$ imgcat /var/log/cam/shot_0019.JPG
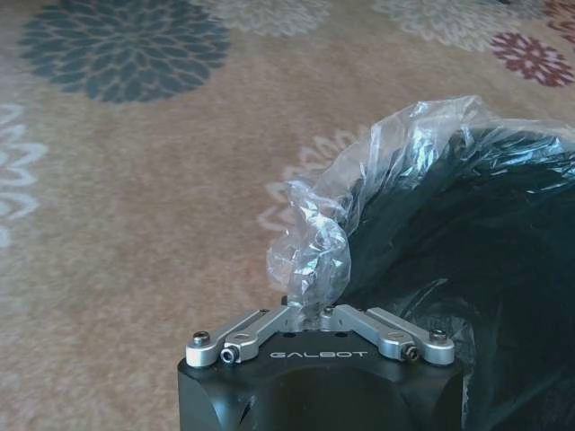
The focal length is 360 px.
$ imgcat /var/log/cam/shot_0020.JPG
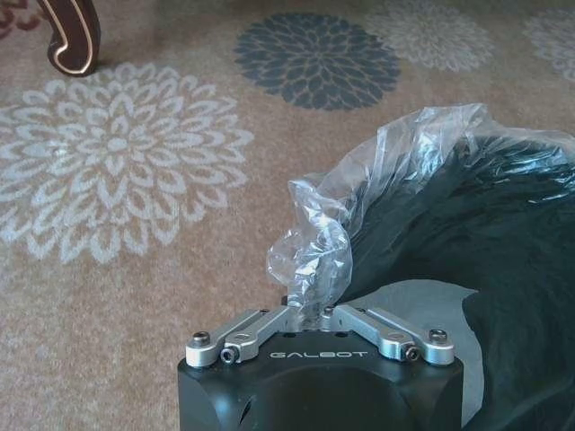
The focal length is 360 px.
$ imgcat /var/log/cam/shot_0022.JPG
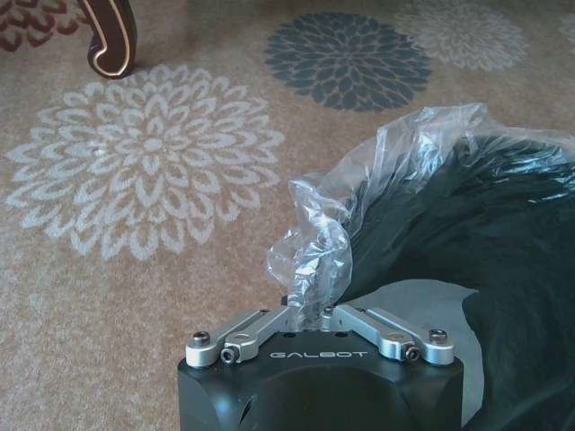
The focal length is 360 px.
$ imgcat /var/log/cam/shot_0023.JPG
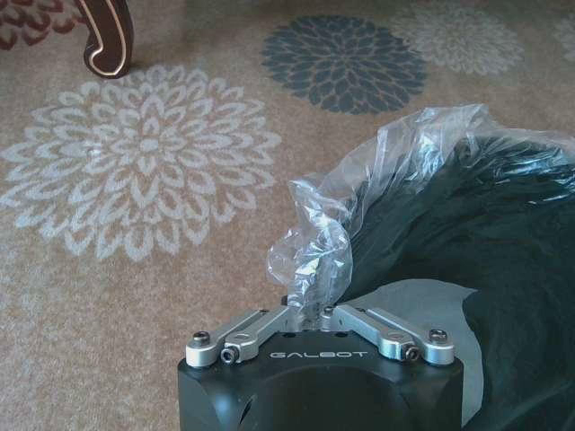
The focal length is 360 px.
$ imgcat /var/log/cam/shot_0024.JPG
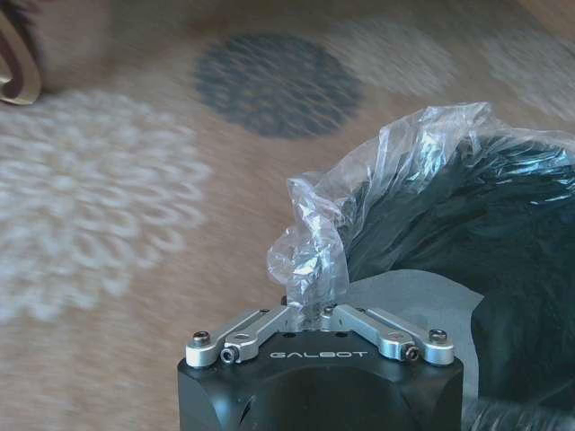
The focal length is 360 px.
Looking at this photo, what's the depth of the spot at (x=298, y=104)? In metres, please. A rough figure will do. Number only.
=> 0.74
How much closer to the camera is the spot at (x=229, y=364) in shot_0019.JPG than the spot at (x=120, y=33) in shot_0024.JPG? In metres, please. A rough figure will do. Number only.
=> 0.66
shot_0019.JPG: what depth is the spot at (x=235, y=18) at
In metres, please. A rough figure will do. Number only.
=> 0.77
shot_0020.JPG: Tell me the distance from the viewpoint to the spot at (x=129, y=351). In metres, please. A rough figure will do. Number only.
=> 0.42
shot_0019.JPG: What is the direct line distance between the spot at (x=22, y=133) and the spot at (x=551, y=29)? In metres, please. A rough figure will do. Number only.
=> 1.27
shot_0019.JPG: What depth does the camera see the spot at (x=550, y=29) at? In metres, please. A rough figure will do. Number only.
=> 0.97
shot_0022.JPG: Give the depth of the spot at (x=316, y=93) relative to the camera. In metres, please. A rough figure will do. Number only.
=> 0.72
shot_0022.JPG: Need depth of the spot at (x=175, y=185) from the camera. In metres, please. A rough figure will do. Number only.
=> 0.57
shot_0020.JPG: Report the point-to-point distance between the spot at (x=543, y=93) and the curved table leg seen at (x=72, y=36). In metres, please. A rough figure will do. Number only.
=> 0.99
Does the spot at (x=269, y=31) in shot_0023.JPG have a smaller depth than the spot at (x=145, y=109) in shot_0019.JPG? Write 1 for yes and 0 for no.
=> 0
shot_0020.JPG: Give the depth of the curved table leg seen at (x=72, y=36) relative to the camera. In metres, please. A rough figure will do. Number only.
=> 0.62
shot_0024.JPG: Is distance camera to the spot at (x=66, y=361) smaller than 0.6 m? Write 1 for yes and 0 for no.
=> 1
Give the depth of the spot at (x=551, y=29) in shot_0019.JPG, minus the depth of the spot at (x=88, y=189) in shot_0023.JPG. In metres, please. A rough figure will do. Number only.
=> 0.42
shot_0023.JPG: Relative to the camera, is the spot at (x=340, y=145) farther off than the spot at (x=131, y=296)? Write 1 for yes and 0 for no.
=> 1
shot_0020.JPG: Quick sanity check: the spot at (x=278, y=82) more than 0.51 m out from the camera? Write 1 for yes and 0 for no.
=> 1
